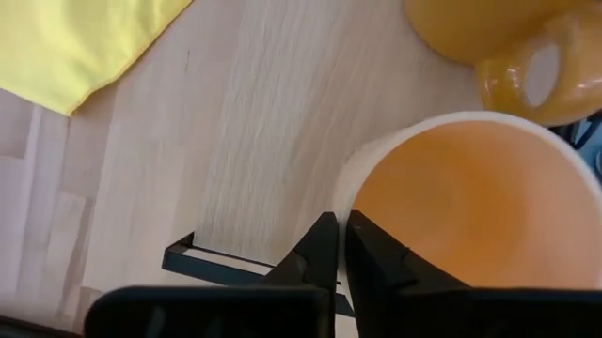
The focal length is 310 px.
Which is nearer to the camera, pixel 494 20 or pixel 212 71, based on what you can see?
pixel 494 20

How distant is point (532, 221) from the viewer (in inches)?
4.70

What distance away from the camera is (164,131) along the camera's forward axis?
0.345m

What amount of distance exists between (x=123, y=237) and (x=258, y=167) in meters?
0.255

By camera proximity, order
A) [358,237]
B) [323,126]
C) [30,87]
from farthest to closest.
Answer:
[30,87] > [323,126] > [358,237]

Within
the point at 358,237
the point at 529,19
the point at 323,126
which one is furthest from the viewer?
the point at 323,126

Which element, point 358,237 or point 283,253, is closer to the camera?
point 358,237

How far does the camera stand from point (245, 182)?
0.193 m

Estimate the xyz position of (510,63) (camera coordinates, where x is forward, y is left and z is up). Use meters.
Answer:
(0.147, -0.101, 0.053)

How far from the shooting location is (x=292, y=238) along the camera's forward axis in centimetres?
19.4

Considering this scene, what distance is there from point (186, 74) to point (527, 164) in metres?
0.331

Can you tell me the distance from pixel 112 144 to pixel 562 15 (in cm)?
39.6

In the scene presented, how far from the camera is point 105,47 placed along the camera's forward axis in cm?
33.7

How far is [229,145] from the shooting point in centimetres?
19.3

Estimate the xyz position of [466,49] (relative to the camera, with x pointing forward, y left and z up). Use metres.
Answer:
(0.158, -0.085, 0.064)

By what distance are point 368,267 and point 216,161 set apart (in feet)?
0.475

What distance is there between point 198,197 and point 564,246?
32.0cm

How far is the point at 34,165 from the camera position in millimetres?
354

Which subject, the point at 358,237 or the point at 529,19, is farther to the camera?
the point at 529,19

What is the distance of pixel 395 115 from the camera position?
7.46 inches

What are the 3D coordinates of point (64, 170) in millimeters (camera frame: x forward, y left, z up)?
(353, 280, 1)

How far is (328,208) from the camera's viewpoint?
0.194m

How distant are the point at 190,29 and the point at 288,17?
0.200 m
